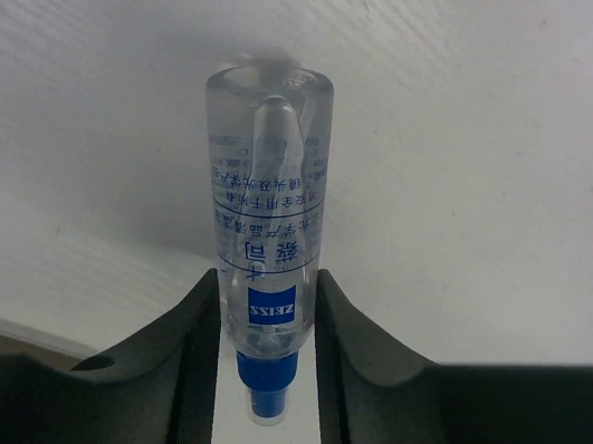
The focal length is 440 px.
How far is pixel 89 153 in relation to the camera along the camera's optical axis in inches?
5.12

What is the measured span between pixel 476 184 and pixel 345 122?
2.32 inches

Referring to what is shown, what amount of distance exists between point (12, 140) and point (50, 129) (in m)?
0.011

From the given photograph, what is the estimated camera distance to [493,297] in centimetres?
20.0

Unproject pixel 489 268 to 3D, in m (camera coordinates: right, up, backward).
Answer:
(0.084, -0.020, -0.189)

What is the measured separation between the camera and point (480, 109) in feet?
0.479

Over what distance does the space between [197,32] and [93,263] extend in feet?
0.284

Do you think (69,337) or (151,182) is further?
(69,337)

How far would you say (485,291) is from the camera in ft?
0.645

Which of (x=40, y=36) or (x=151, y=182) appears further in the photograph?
(x=151, y=182)

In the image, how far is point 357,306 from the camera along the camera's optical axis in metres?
0.187

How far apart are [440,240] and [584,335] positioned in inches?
4.84

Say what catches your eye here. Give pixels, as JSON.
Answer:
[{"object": "small clear bottle", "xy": [266, 181]}]

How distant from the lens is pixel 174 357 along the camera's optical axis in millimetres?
78

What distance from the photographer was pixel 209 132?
0.112 meters

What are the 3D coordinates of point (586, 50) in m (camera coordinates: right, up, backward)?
(0.094, 0.055, -0.141)

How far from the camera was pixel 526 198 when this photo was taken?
171 mm

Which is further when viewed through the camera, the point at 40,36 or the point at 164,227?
the point at 164,227
